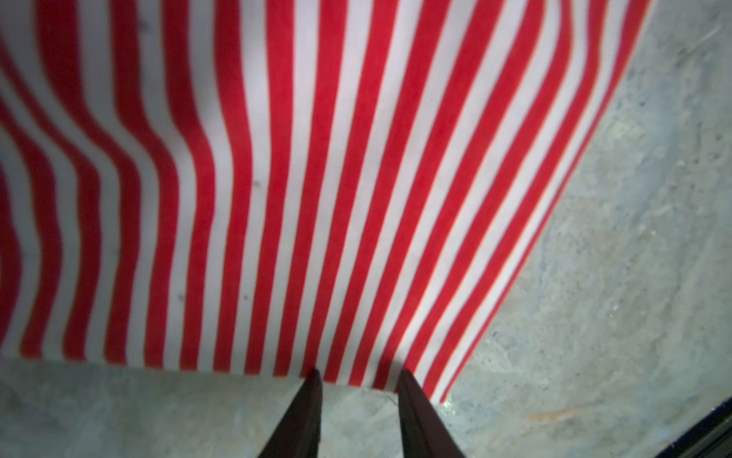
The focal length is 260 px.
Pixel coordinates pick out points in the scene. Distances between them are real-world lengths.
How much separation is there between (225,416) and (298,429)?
0.203 ft

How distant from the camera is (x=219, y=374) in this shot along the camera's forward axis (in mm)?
97

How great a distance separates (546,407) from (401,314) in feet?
0.331

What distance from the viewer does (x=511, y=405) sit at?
125 mm

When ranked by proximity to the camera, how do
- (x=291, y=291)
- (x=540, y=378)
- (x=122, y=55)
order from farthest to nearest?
(x=540, y=378) → (x=291, y=291) → (x=122, y=55)

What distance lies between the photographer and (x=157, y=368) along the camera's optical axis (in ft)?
0.297

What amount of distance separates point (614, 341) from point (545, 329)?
0.125 ft

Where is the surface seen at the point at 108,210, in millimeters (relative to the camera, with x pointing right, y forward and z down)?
(-68, 68, -6)

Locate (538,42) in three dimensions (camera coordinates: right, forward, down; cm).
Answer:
(4.6, 6.7, -4.7)

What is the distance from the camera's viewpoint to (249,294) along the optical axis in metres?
0.084

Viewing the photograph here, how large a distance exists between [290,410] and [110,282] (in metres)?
0.065

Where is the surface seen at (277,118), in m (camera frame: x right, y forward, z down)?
(-0.021, 0.064, -0.027)

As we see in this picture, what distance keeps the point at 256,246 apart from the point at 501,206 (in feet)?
0.261

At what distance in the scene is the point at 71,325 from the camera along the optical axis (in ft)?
0.262

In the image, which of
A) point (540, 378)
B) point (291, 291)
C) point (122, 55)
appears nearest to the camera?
point (122, 55)

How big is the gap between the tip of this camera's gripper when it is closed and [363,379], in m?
0.008

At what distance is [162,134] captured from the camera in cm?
6.2

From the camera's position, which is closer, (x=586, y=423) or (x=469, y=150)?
(x=469, y=150)

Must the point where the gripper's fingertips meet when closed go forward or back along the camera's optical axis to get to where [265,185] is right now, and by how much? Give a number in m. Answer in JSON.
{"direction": "back", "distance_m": 0.024}

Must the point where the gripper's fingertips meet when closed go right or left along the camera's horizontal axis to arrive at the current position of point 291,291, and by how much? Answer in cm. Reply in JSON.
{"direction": "left", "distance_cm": 2.4}

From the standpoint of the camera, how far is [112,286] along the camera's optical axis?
0.253 ft

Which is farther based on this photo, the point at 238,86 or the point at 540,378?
the point at 540,378

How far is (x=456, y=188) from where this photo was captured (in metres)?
0.078

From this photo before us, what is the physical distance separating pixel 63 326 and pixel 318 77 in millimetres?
105

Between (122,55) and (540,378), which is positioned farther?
(540,378)

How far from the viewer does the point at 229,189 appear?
0.071 m

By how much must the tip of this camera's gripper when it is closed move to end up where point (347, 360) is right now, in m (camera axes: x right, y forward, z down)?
(-0.006, 0.003, -0.005)
